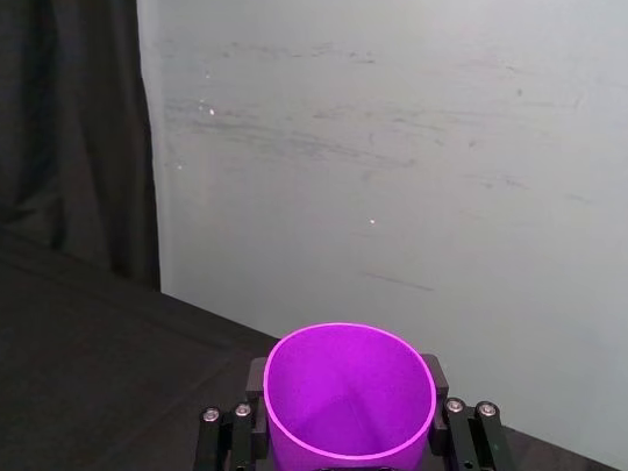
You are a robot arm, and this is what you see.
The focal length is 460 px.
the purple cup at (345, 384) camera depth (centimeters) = 18.6
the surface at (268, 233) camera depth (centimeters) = 81.3
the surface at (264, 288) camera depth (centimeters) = 85.6
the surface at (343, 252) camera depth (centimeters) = 74.5
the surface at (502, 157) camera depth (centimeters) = 58.7
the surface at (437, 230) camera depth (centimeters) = 65.7
